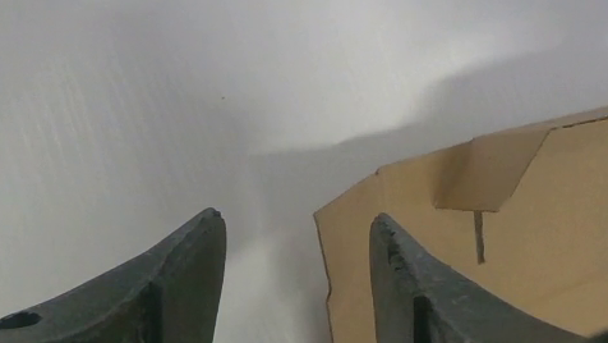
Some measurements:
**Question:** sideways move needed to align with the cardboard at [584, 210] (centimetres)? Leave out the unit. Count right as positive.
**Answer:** 15

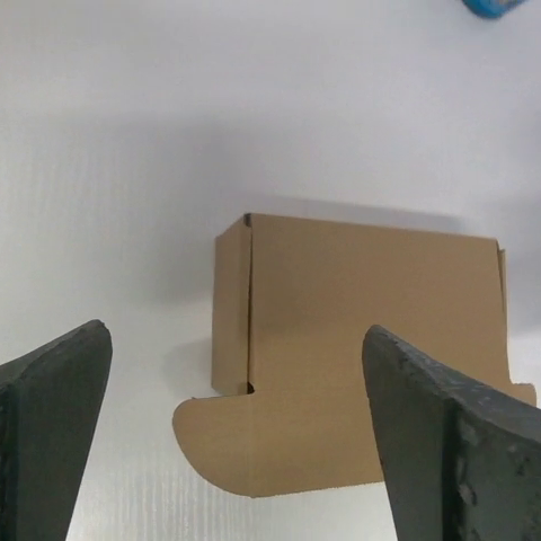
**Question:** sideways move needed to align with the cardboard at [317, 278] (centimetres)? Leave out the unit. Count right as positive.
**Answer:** 4

